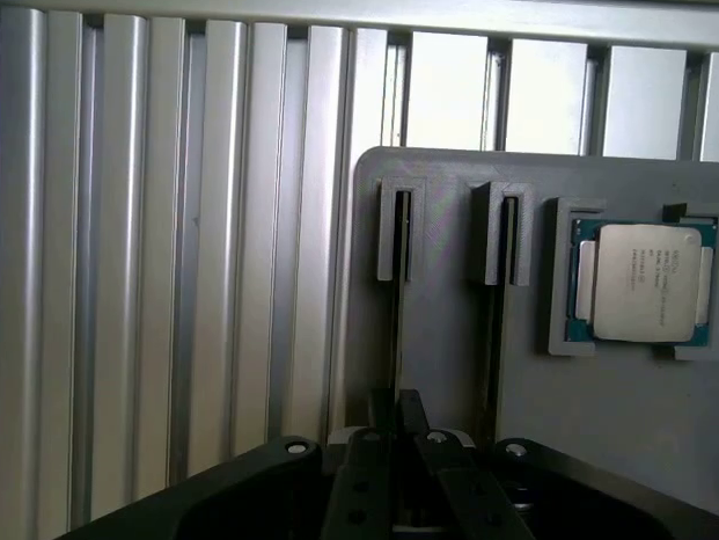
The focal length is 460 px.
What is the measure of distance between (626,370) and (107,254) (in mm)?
211

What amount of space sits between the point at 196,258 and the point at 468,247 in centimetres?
10.8

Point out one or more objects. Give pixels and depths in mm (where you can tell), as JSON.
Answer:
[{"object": "ram", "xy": [395, 303]}, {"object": "grey holder", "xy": [450, 337], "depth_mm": 177}, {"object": "processor", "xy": [642, 282], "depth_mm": 162}]

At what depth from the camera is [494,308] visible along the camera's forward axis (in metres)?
0.169

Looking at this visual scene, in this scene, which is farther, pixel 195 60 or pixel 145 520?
pixel 195 60

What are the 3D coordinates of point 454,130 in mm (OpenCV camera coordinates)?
(38, -55, 180)

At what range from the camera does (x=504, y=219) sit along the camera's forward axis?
0.494ft

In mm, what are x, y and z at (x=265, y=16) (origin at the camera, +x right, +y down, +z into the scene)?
(-37, -99, 178)

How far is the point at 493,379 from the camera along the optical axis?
16.9cm

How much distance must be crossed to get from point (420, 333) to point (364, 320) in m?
0.023

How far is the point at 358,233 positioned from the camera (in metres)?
0.178

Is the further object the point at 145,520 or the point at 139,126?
the point at 139,126

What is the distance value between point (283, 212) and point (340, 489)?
120 millimetres

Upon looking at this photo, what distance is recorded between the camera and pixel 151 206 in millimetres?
181

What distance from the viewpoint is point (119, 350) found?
0.599 ft

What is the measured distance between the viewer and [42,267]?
7.16 inches

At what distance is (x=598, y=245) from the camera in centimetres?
16.2

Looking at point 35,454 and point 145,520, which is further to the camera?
point 35,454
